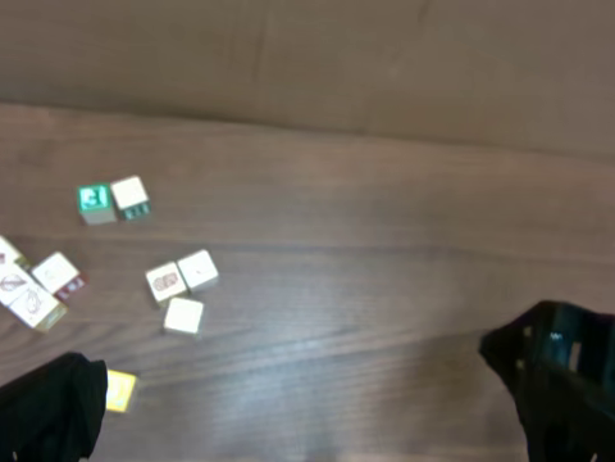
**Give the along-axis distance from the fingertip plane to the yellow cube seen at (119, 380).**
7.7 inches

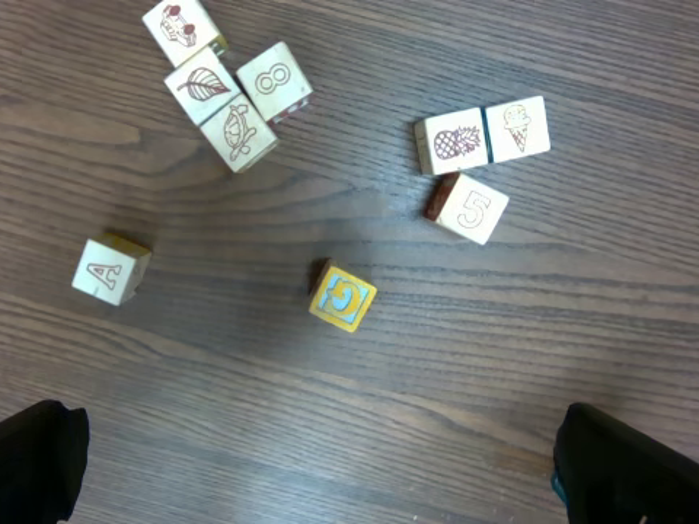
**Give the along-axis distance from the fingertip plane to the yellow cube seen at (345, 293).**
6.3 inches

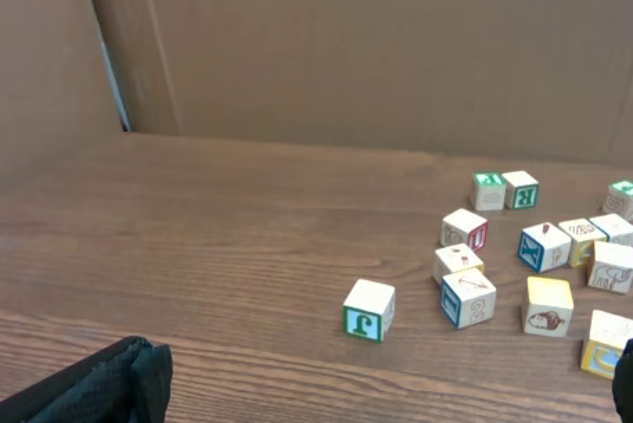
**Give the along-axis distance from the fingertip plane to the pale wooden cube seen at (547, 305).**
7.2 inches

